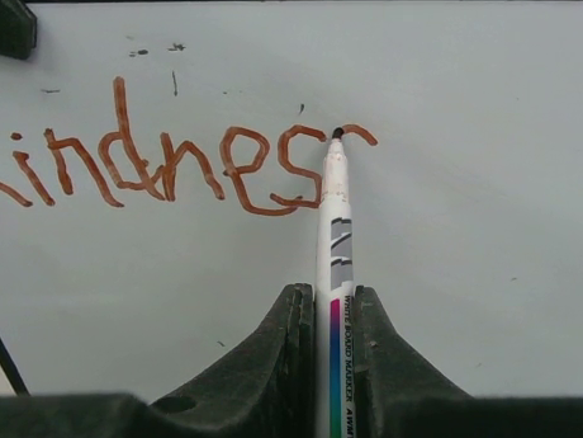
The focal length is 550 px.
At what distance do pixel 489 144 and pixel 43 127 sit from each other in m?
0.15

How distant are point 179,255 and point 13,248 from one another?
6.3 cm

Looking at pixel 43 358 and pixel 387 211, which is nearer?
pixel 387 211

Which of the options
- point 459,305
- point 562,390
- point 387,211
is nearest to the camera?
point 387,211

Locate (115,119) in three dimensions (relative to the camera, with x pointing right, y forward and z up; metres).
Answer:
(-0.057, 0.188, 0.032)

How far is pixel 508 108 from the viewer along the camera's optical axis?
175 millimetres

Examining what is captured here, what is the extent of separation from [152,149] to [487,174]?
117 mm

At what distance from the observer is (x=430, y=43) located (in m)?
0.17

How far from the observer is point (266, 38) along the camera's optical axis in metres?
0.17

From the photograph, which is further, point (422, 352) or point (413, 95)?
point (422, 352)

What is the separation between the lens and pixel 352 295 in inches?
5.17

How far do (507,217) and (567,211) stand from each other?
0.88 inches

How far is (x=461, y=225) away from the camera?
0.20 meters

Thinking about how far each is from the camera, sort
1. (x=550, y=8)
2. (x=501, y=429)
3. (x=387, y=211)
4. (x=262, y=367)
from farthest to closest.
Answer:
(x=387, y=211)
(x=550, y=8)
(x=262, y=367)
(x=501, y=429)

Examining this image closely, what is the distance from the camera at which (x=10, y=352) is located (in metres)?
0.26

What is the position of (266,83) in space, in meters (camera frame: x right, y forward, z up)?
(-0.007, 0.177, 0.043)

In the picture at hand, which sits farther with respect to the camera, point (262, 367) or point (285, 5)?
point (285, 5)

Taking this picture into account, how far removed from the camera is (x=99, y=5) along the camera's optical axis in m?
0.17

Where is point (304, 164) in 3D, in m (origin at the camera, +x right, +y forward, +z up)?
(0.005, 0.192, 0.019)

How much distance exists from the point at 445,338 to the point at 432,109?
0.11 m

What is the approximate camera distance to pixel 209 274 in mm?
224

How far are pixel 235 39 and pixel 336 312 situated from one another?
0.309 feet

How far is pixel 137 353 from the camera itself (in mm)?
253
